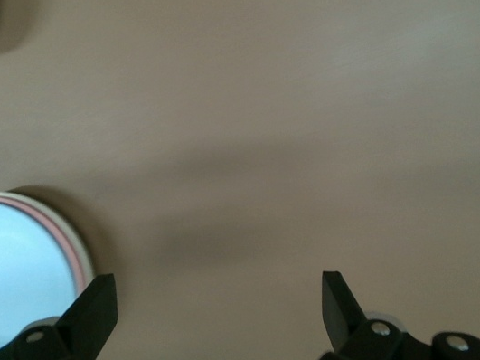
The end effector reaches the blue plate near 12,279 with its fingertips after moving 9.2 inches left, 4.0 inches down and 7.9 inches forward.
